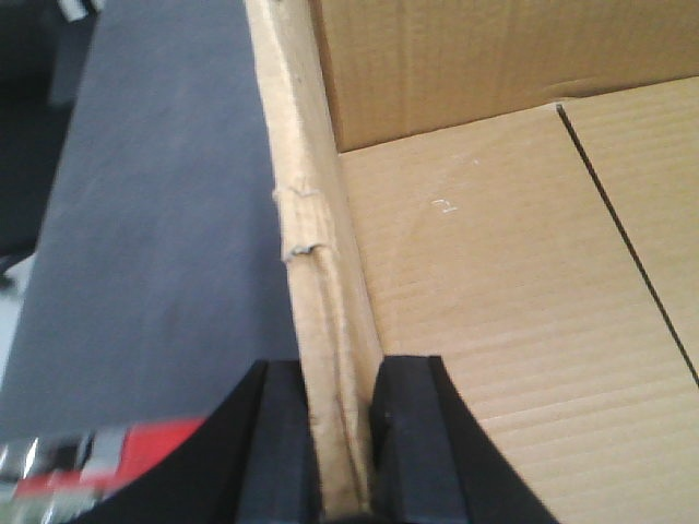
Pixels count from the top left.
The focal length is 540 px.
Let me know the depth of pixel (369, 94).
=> Around 0.307 metres.
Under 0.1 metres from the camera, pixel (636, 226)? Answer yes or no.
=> No.
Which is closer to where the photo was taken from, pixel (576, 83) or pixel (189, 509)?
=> Pixel (189, 509).
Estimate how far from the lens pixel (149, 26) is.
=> Around 0.771 metres.
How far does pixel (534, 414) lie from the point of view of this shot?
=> Around 0.270 metres.
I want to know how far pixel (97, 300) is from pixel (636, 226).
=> Around 0.456 metres.
